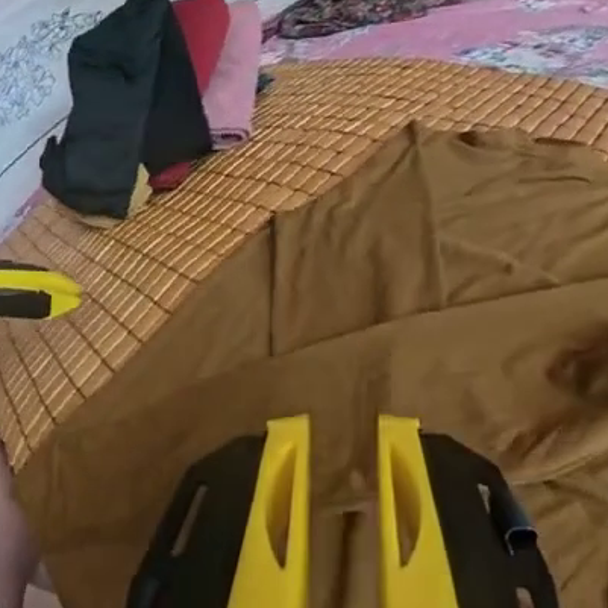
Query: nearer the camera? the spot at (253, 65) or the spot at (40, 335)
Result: spot at (40, 335)
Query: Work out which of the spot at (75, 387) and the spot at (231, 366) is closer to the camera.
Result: spot at (231, 366)
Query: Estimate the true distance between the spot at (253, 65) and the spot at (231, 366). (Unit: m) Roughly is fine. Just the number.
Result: 0.55
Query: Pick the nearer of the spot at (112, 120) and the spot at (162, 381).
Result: spot at (162, 381)
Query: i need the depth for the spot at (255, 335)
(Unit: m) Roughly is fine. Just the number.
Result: 0.35
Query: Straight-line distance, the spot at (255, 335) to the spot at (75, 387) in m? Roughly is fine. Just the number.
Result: 0.21
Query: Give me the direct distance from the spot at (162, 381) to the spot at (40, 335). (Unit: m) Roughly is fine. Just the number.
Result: 0.27
